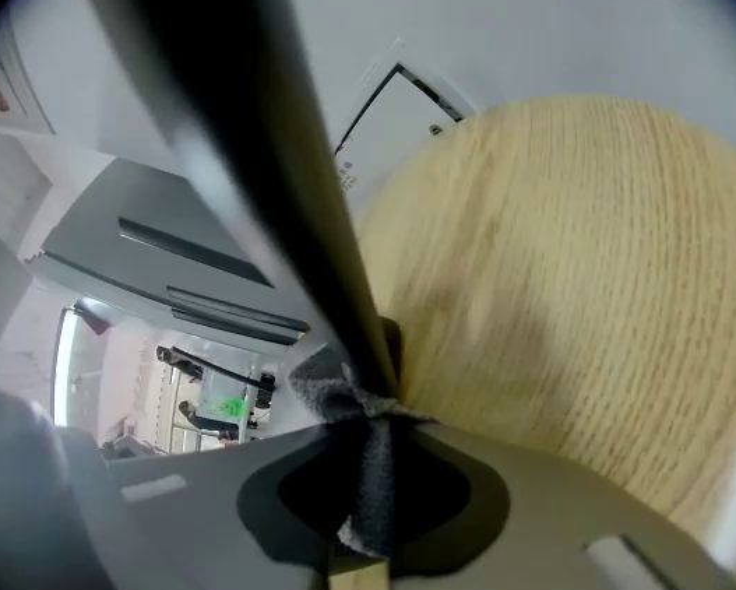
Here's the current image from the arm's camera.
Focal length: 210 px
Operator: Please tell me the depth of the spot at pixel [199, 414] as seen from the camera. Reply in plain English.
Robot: The camera is separated from the spot at pixel [199, 414] by 31.4 in.
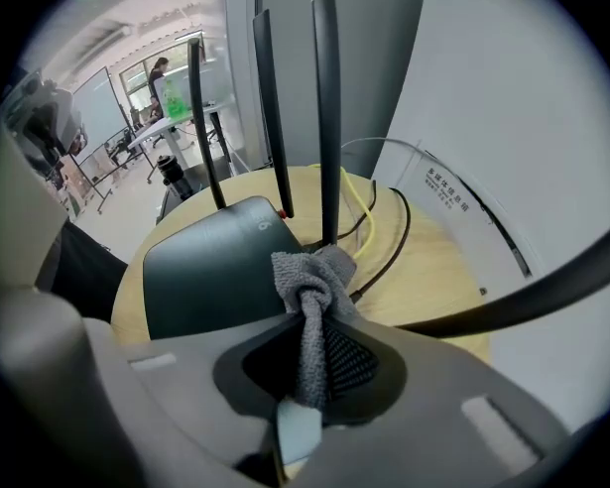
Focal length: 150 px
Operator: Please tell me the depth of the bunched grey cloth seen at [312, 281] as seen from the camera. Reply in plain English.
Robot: The camera is separated from the bunched grey cloth seen at [312, 281] by 4.3 in.
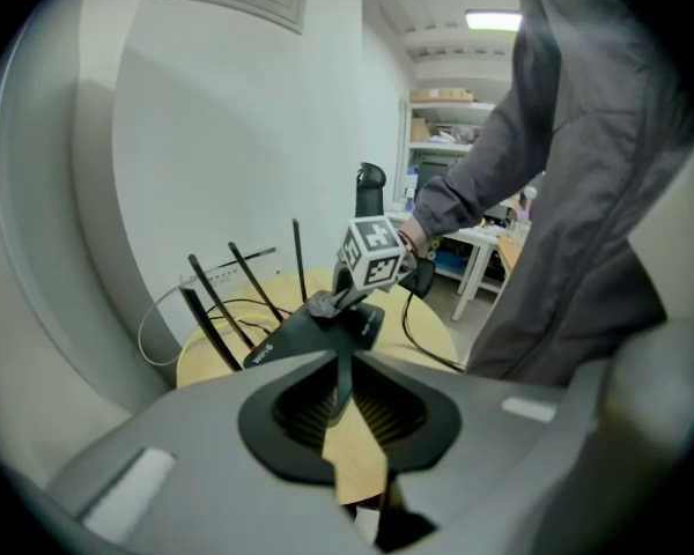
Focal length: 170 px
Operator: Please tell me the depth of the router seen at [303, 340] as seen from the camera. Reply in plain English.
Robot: The camera is separated from the router seen at [303, 340] by 11.6 in.
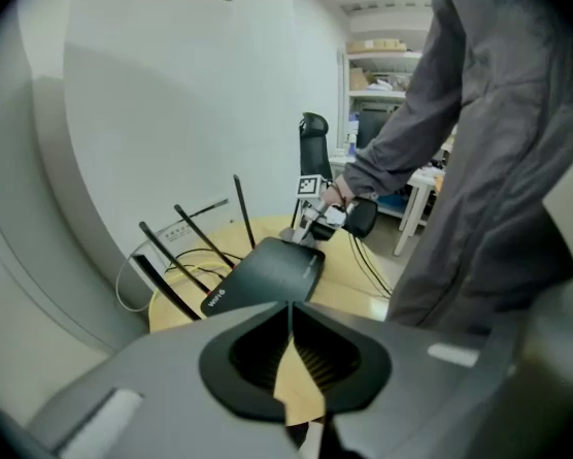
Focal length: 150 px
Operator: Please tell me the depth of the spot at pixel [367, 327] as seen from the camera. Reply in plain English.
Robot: The camera is separated from the spot at pixel [367, 327] by 2.6 in.
